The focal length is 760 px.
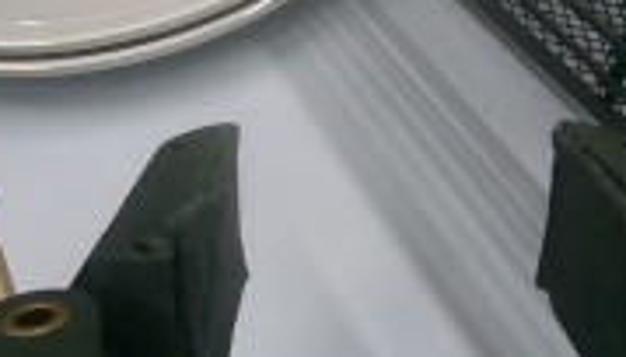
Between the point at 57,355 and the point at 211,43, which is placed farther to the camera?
the point at 211,43

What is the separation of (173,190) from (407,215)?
111mm

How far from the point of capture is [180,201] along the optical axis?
81mm

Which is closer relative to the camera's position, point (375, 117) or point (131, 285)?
point (131, 285)

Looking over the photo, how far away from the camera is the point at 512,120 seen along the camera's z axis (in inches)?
7.88

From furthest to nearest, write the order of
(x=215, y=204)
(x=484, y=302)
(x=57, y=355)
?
(x=484, y=302) → (x=215, y=204) → (x=57, y=355)

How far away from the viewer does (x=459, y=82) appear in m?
0.209

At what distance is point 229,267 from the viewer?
0.091 m

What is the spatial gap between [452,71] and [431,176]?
0.118ft

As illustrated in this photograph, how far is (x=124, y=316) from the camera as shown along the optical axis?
0.072 metres

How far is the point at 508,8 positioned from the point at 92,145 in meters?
0.119

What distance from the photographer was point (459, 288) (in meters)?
0.175

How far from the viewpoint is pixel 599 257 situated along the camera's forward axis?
3.37 inches

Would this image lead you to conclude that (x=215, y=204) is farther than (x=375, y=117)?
No

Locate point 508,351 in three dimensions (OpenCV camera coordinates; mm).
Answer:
(42, 37, 166)

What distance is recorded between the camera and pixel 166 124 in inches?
8.31

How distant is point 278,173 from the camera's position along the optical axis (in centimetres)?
19.8

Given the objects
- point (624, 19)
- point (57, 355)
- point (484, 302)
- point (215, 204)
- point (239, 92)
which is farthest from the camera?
point (239, 92)

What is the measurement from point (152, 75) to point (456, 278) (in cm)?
10.6

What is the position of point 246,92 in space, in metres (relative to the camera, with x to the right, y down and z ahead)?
(-0.019, -0.024, 0.215)

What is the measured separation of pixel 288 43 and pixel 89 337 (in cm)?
16.7

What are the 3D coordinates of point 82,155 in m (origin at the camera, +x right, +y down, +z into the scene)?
(-0.063, -0.006, 0.208)

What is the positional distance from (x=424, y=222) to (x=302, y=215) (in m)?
0.030
